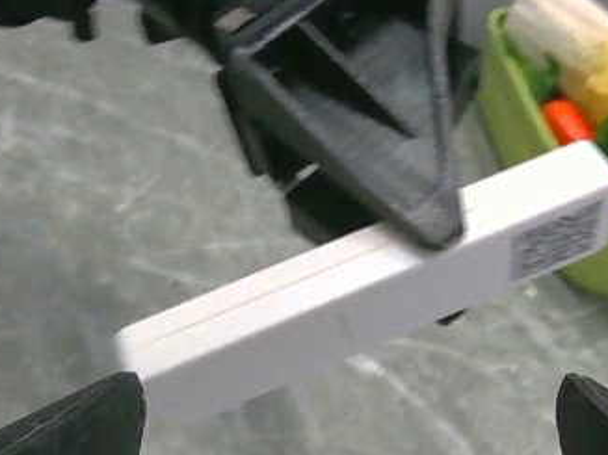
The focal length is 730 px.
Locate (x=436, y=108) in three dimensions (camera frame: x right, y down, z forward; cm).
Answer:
(3.9, -3.4, 21.5)

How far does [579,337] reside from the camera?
56.0 centimetres

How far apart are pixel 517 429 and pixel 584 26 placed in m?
0.378

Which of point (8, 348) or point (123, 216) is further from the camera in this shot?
point (123, 216)

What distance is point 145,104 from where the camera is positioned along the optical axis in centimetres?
58.1

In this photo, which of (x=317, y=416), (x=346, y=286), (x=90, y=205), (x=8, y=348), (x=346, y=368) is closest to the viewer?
(x=346, y=286)

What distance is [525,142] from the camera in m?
0.637

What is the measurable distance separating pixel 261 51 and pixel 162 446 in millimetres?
240

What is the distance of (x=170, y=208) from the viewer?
511mm

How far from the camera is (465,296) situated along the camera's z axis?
0.706 ft

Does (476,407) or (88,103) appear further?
(88,103)

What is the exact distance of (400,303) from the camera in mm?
207

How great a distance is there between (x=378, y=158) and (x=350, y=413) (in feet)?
0.859

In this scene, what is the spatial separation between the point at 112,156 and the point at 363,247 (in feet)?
1.185

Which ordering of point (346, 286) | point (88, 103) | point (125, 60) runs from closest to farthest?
1. point (346, 286)
2. point (88, 103)
3. point (125, 60)

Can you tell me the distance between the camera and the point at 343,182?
21.2 centimetres

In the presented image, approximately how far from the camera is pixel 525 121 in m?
0.635

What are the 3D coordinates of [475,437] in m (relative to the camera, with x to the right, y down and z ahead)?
(0.110, 0.135, 0.453)

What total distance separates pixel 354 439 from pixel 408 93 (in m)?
0.261

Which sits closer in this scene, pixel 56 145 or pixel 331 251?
pixel 331 251

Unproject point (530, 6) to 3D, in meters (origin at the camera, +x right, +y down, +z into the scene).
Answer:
(0.207, -0.201, 0.672)

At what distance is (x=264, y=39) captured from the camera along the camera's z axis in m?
0.221
